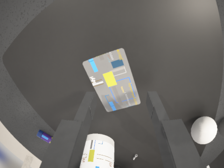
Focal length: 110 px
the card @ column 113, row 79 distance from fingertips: 2.6 cm
